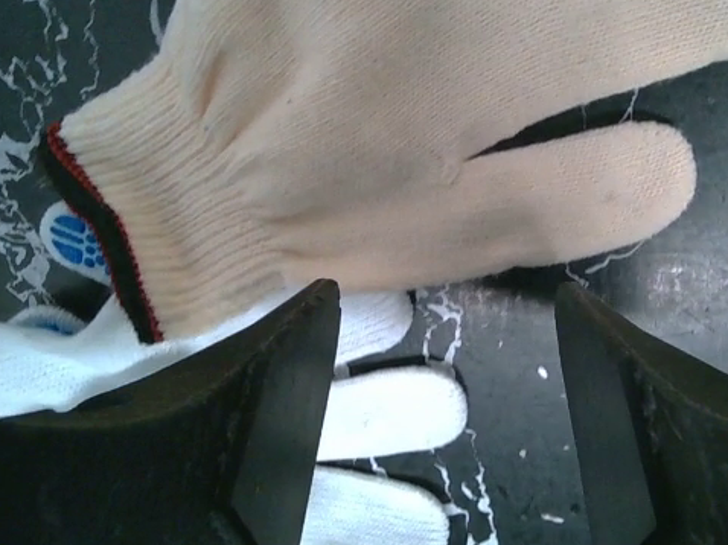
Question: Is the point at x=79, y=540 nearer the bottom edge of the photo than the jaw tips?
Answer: Yes.

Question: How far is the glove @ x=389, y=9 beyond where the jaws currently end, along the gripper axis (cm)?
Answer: About 4.6 cm.

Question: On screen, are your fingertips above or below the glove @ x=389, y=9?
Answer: In the image, the fingertips are below the glove @ x=389, y=9.

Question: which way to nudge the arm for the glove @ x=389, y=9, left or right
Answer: Easy: left.

